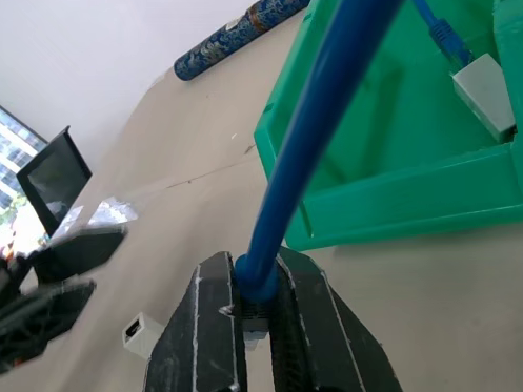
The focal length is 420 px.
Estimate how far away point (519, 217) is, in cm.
14.0
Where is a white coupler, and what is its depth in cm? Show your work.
Pixel: (138, 333)
Endpoints: (131, 353), (150, 318)
Apparent size = √((150 − 131)² + (353 − 318)²) = 40 px
Real size ≈ 2.6 cm
Depth = focal length × real size / apparent size = 420 × 2.6 / 40 = 27.3 cm
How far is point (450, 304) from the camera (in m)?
0.162
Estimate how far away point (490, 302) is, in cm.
15.3
